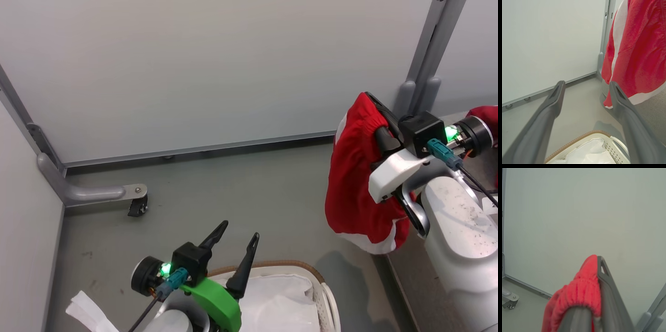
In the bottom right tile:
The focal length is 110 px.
<question>Please tell me the depth of pixel <545, 298> as seen from the camera.
A. 821 millimetres
B. 1337 millimetres</question>
<answer>A</answer>
<question>What's the depth of pixel <642, 175> in this frame?
A. 418 millimetres
B. 794 millimetres
C. 2868 millimetres
D. 1510 millimetres</question>
<answer>A</answer>
<question>Let me check the distance from pixel <547, 216> to pixel <657, 308>.
A. 778 millimetres
B. 2063 millimetres
C. 3359 millimetres
D. 1267 millimetres</question>
<answer>A</answer>
<question>From where this photo was taken, how far away is pixel <657, 308>?
A. 1029 millimetres
B. 579 millimetres</question>
<answer>B</answer>
